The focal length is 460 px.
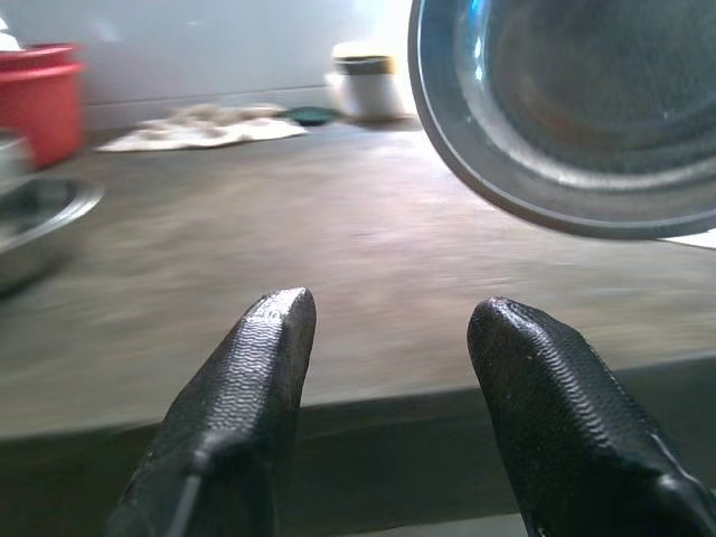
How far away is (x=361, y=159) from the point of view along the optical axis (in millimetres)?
427

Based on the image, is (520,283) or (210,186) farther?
(210,186)

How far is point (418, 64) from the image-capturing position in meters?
0.20

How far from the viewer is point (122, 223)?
0.32 meters

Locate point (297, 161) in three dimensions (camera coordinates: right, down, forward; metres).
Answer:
(-0.062, -0.102, 0.437)

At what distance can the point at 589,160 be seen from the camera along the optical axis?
0.610 feet

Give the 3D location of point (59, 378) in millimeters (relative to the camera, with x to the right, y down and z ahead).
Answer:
(-116, 43, 174)

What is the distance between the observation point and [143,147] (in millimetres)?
541

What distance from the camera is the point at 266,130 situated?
0.56 metres

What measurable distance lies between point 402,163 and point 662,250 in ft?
0.77

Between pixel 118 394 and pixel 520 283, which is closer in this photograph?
pixel 118 394

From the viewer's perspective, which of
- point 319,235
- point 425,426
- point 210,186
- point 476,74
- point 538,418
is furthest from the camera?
point 210,186

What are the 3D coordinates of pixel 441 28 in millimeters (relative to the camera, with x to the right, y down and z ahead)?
(36, -107, 203)

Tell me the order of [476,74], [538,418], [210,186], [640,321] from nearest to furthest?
[538,418]
[640,321]
[476,74]
[210,186]

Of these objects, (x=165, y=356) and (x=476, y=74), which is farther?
(x=476, y=74)

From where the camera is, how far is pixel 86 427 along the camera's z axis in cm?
15.1

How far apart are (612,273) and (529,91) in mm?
88

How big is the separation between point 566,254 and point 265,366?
0.19m

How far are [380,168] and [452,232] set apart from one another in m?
0.16

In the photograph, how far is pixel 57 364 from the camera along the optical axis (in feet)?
0.60

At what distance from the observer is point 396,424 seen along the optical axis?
0.15 metres

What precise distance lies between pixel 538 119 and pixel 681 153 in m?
0.06
